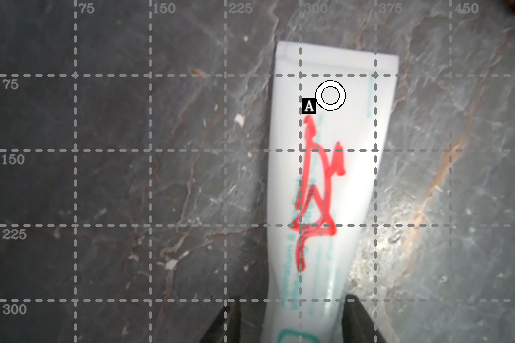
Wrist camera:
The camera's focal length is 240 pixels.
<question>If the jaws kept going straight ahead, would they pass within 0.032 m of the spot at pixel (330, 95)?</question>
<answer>no</answer>
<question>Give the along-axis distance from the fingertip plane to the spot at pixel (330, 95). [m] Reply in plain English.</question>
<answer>Only counting the approach direction, the spot at pixel (330, 95) is forward of the fingertip plane by 0.03 m.</answer>
